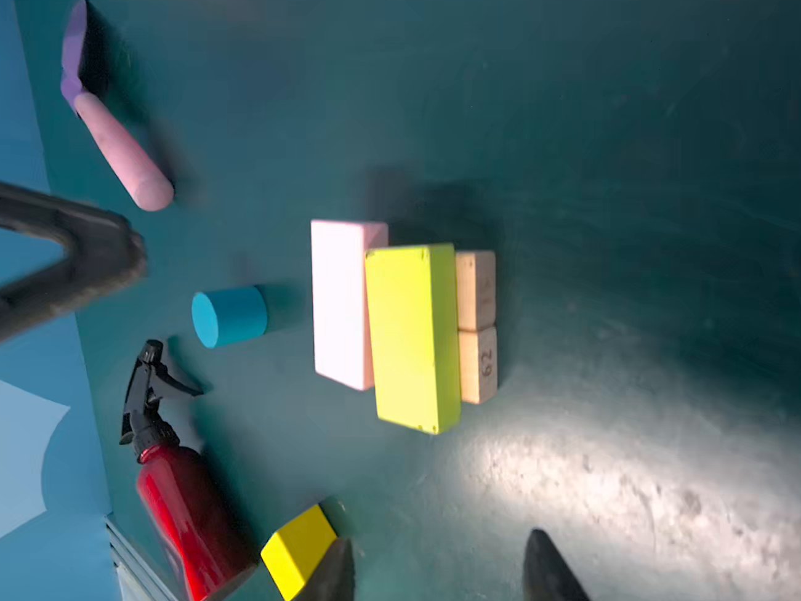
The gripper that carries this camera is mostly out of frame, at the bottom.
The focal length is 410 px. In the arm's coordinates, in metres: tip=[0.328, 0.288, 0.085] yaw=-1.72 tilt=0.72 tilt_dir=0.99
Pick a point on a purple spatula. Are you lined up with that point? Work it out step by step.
Purple spatula: at (115, 128)
Where the gripper would land if lowered straight down: (548, 438)
Offset right in the picture ~ -0.314 m
Offset up in the picture ~ 0.136 m
Picture right, in the arm's axes = (cos(yaw), sin(yaw)) = (cos(-1.72), sin(-1.72)) = (-0.149, -0.989)
Picture up, in the arm's axes = (-sin(yaw), cos(yaw)) = (0.989, -0.149)
Move = offset right * picture right + offset up * picture up = -0.314 * (-0.149, -0.989) + 0.136 * (0.989, -0.149) = (0.181, 0.290) m
Goal = tip + move = (0.328, 0.288) + (0.181, 0.290) = (0.509, 0.578) m
Distance to move = sqrt(0.181**2 + 0.290**2) = 0.342 m
Lined up (within 0.02 m)? 0.342 >= 0.02, so no
